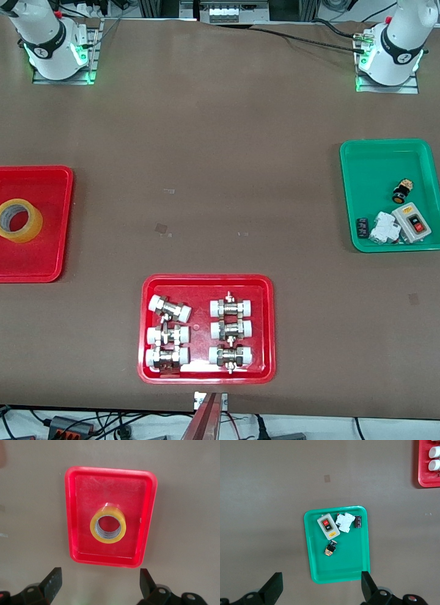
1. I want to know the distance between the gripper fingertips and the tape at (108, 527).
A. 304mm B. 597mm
A
